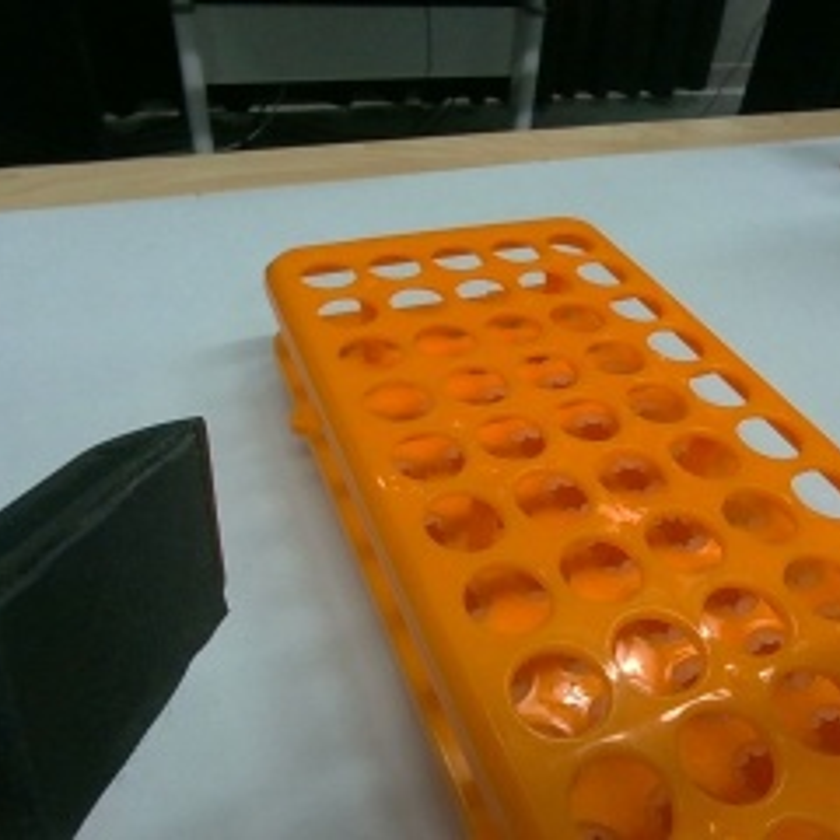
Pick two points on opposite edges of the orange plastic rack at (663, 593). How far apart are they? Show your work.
Actual size ~ 12.4 cm
Opposite edges: (387, 622), (822, 437)
Size in the image = sqrt((822 - 387)**2 + (622 - 437)**2) = 473 px
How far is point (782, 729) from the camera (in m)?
0.142
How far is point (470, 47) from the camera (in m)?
1.761
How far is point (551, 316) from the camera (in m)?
0.245
